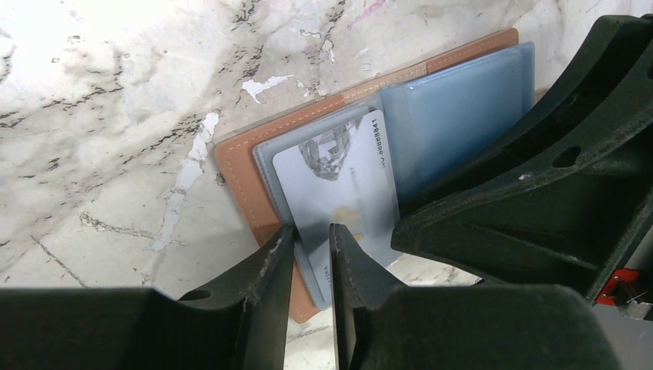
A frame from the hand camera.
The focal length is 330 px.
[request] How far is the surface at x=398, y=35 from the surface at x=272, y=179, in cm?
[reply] 8.5
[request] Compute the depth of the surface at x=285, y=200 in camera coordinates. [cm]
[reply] 14.7
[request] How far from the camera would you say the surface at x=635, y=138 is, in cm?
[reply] 10.1
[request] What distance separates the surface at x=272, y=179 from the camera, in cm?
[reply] 14.1
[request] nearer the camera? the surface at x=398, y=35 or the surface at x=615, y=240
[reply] surface at x=615, y=240
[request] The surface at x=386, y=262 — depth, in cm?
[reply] 18.2
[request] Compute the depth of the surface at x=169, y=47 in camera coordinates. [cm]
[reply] 11.3
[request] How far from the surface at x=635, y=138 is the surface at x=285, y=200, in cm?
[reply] 12.4
